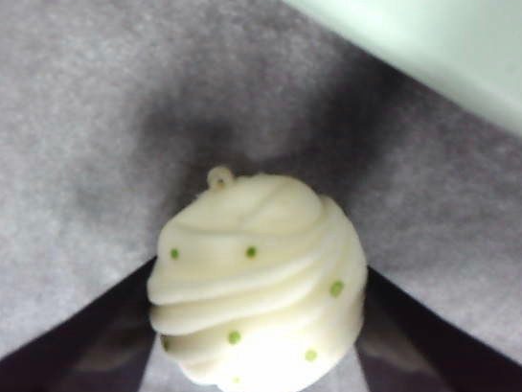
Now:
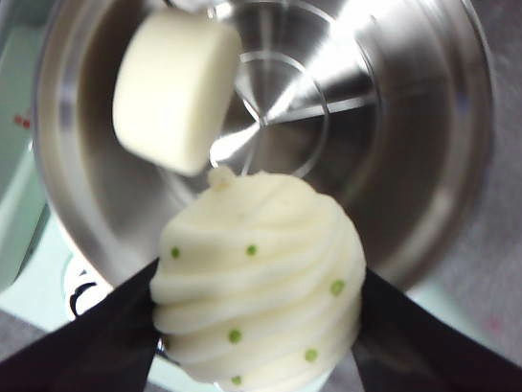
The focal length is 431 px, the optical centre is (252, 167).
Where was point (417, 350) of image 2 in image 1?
on the gripper
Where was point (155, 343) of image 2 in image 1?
on the gripper
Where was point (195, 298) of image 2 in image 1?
moved
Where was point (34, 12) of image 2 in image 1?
out of view
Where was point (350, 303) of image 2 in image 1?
moved
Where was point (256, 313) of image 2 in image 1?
moved
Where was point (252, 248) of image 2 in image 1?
moved
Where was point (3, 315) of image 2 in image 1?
out of view
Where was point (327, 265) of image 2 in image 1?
moved
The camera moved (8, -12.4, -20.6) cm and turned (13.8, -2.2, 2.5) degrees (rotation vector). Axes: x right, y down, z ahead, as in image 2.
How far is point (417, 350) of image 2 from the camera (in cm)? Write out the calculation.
Same point in image 1: it moves with the camera, so can't triangulate
Depth by eye ≈ 7.6 cm
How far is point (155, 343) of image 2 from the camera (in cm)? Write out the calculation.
Same point in image 1: it moves with the camera, so can't triangulate
Depth by eye ≈ 11.0 cm
